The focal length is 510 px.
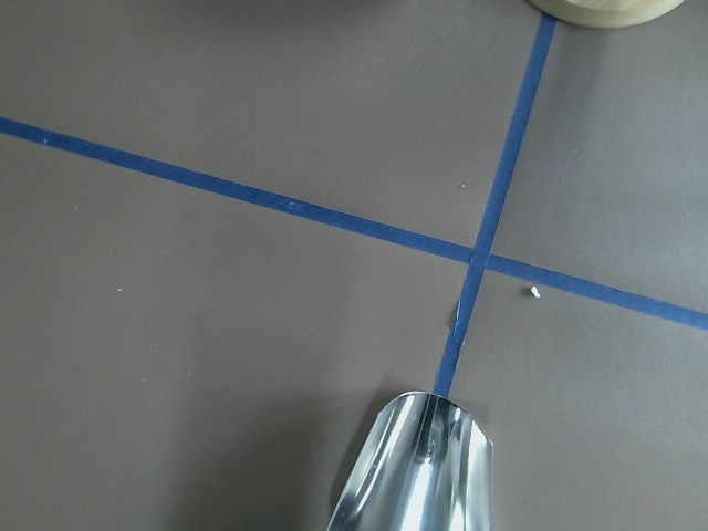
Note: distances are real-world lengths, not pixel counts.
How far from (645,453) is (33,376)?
39.3 centimetres

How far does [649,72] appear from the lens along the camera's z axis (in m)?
0.32

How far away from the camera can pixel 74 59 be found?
332mm

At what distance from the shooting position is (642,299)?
1.053 ft

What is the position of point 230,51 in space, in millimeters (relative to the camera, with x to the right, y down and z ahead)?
(-80, -137, 330)

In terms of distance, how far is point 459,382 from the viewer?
323mm

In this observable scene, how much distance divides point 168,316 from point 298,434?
0.11 metres

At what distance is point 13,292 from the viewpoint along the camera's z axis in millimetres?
331

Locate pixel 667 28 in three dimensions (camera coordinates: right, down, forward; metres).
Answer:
(0.198, -0.149, 0.322)

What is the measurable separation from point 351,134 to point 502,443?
218 mm

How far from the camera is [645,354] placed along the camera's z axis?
32.0 cm

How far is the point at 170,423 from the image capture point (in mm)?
328

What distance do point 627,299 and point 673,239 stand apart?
0.155 ft

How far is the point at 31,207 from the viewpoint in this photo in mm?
332

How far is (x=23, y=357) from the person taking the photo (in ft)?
1.08

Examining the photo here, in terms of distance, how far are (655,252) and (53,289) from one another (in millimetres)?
385

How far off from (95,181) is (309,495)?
0.24 metres

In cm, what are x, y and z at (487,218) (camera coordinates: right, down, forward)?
(8.3, -2.9, 32.4)
